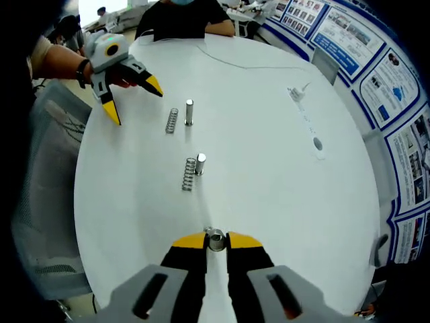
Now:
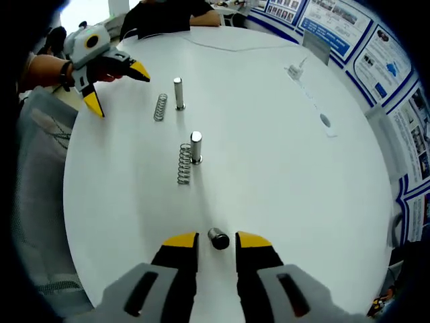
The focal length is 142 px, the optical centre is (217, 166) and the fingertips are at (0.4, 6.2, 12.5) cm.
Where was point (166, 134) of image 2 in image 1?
[174, 146]
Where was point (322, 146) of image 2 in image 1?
[310, 168]
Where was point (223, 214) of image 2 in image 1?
[218, 218]
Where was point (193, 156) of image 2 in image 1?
[196, 169]
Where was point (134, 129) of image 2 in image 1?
[145, 137]
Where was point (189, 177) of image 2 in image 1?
[192, 185]
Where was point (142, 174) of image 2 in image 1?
[152, 179]
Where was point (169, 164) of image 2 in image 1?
[175, 173]
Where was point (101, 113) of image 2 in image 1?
[118, 121]
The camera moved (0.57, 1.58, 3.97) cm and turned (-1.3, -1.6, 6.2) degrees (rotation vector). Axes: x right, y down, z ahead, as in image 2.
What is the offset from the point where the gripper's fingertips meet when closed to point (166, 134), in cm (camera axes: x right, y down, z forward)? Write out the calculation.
In image 1: (174, 146)
Lens distortion: too large to triangulate
Depth ≈ 19.7 cm
Right of the camera ≈ -7.6 cm
Down from the camera ≈ -4.7 cm
Offset = (right, down, depth) − fingertips = (-7.6, -4.7, 19.7) − (0.4, 6.2, 12.5) = (-8.0, -10.9, 7.2) cm
Between the fingers? no
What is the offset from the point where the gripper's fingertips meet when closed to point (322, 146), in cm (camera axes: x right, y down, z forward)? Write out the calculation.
In image 1: (310, 168)
Lens distortion: too large to triangulate
Depth ≈ 23.8 cm
Right of the camera ≈ 22.1 cm
Down from the camera ≈ -4.2 cm
Offset = (right, down, depth) − fingertips = (22.1, -4.2, 23.8) − (0.4, 6.2, 12.5) = (21.7, -10.4, 11.3) cm
Between the fingers? no
